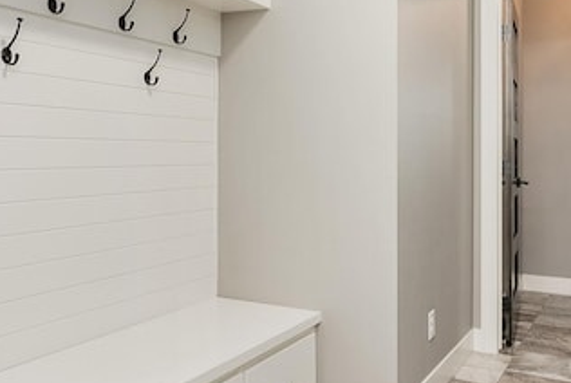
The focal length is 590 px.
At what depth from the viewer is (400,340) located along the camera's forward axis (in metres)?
2.37

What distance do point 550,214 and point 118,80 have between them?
3.90 m

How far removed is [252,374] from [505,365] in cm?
178

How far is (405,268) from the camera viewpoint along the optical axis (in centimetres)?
242

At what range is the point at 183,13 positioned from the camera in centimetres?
239

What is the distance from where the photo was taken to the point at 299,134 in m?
2.47

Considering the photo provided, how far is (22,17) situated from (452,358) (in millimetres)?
2517

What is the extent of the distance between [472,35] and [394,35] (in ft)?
4.33

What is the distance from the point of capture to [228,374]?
1.94 meters

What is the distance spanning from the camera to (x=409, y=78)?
2398 millimetres

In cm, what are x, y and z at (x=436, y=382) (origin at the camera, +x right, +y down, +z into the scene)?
(70, 88, 281)

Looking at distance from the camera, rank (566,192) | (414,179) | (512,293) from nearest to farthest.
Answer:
(414,179), (512,293), (566,192)

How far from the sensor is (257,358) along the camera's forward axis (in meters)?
2.09

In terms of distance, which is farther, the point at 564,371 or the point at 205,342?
the point at 564,371

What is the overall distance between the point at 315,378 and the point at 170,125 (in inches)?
47.2

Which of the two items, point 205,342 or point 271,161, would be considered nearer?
point 205,342

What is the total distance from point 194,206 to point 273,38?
80 cm

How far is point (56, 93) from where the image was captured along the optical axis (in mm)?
1890

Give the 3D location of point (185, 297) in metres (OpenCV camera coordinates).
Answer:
(-0.43, 0.44, 2.51)

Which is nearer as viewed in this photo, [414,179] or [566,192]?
[414,179]

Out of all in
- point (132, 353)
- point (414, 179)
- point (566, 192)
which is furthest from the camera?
point (566, 192)

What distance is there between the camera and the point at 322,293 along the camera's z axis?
96.9 inches

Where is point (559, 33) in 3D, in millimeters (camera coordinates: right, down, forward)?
(2177, -1266, 4709)
